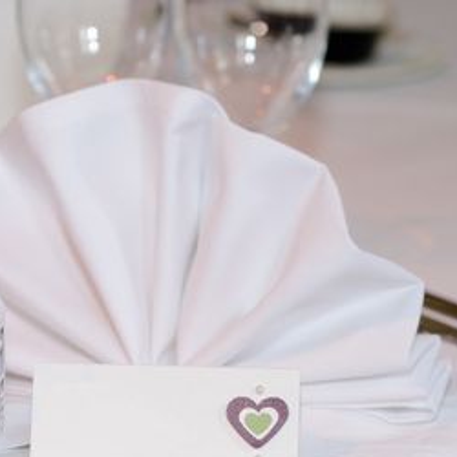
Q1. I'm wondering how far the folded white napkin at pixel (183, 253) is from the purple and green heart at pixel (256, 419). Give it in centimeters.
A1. 12.8 centimetres

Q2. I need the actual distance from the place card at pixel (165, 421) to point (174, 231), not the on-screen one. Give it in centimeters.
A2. Estimated: 12.3 centimetres.

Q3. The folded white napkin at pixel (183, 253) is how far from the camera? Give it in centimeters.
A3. About 103.6 centimetres from the camera.

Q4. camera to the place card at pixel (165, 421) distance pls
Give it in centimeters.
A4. Looks like 93.6 centimetres.

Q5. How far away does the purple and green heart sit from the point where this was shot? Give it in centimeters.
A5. I'd say 93.1 centimetres.

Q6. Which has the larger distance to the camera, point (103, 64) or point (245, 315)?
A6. Point (103, 64) is more distant.

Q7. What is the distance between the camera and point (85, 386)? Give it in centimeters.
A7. Depth: 94.1 centimetres.

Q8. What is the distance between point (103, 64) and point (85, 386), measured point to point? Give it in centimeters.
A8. Just about 47.2 centimetres.

